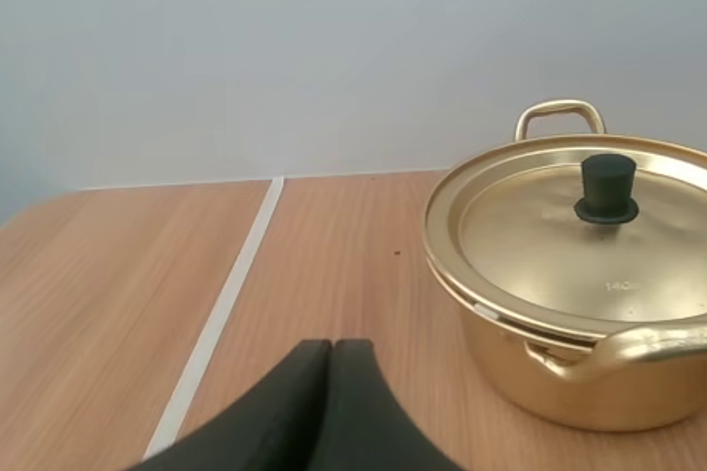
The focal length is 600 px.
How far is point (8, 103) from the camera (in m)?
0.486
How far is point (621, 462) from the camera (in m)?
0.251
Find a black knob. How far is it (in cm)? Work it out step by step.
Location: (609, 187)
Edges: (606, 153), (606, 223)
Apparent size = 223 - 153 = 70 px
True size: about 3.1 cm
Depth = focal length * true size / apparent size = 600 * 3.1 / 70 = 26.6 cm
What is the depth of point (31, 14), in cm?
44.5
